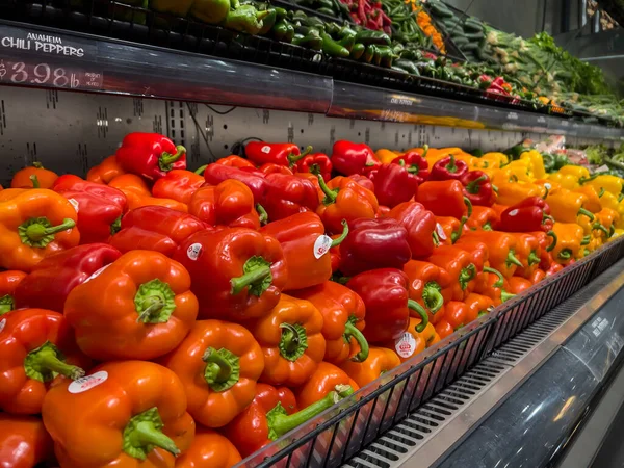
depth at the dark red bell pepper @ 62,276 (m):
0.552
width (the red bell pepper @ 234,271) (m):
0.086
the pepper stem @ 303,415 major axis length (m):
0.070
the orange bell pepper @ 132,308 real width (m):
0.083
